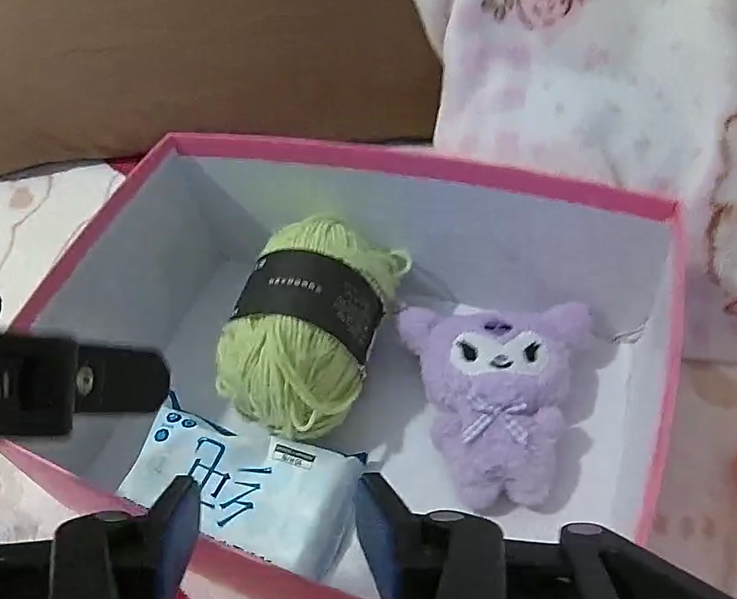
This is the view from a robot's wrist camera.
| farther from viewpoint the surface at [16, 250] vs the surface at [452, 549] | the surface at [16, 250] |
| the surface at [68, 287] depth (from camera) | 0.303 m |
| distance camera to the surface at [249, 120] | 0.468 m |
